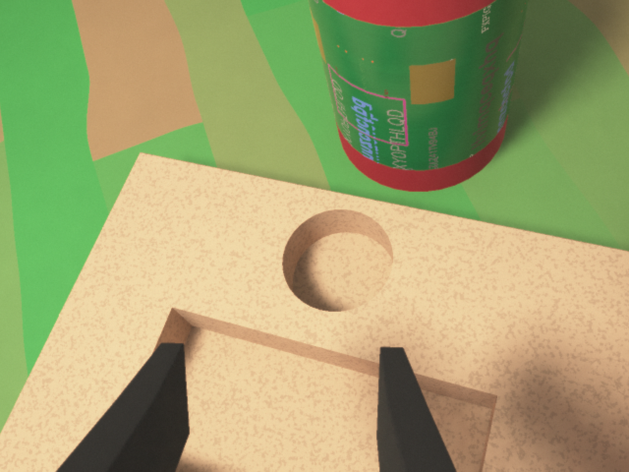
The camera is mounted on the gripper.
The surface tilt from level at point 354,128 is 90 deg.
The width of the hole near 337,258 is 35 millimeters.
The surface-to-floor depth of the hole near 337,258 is 17 millimeters.
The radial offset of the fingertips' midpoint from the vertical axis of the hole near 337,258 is 55 millimeters.
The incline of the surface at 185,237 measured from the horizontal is 0 deg.
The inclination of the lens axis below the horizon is 62 deg.
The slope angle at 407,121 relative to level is 90 deg.
